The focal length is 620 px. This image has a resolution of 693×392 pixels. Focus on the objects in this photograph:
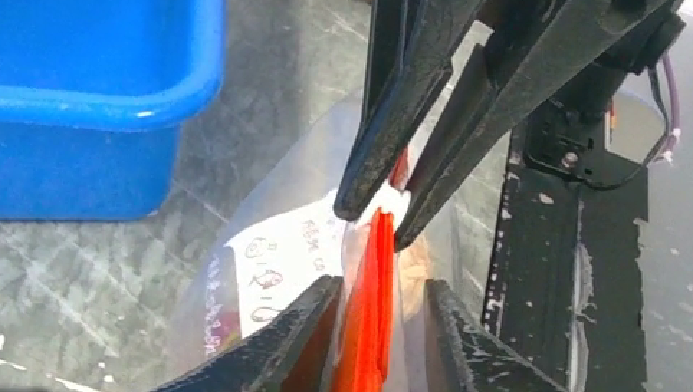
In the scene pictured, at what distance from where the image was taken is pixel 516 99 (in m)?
0.142

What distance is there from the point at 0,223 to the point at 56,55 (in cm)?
15.1

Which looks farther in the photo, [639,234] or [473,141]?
[639,234]

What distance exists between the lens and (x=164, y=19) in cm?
52.0

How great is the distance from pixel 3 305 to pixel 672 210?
482mm

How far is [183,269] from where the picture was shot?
1.269 ft

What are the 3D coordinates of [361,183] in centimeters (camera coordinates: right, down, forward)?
(0.4, -0.3, 15.5)

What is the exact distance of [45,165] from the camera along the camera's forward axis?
336mm

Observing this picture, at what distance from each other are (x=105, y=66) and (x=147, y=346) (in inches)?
9.03

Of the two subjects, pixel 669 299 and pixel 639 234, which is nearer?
pixel 669 299

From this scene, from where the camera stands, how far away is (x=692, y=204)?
1.655 feet

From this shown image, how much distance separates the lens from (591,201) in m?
0.482

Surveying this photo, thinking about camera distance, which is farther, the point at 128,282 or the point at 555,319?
the point at 555,319

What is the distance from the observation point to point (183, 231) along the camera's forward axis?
1.324ft

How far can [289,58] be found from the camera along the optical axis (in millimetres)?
529

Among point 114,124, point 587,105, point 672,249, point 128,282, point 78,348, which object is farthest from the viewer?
point 587,105

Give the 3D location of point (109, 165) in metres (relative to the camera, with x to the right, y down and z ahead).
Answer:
(-0.124, -0.016, 0.342)

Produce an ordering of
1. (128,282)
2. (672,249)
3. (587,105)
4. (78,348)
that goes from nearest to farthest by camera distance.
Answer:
1. (78,348)
2. (128,282)
3. (672,249)
4. (587,105)

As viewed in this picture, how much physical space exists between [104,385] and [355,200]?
24.2 cm

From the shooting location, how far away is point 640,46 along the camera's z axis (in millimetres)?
448

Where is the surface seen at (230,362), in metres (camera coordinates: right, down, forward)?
(-0.017, 0.025, 0.094)

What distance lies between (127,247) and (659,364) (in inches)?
13.92

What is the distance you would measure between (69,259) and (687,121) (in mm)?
547
